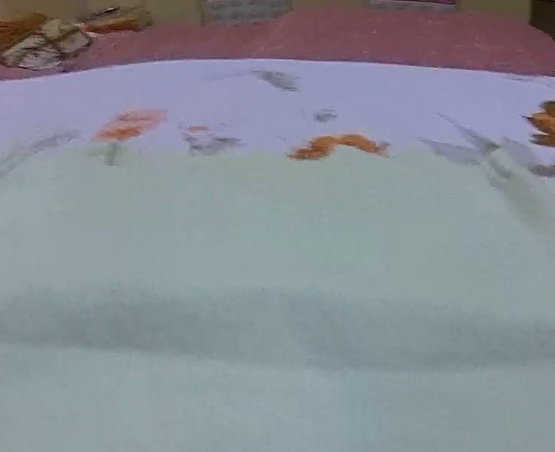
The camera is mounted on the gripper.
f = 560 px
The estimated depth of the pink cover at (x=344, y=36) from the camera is 1.639 m.
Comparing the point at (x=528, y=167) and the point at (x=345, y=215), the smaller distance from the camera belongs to the point at (x=345, y=215).
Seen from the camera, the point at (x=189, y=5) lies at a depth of 2.591 m.
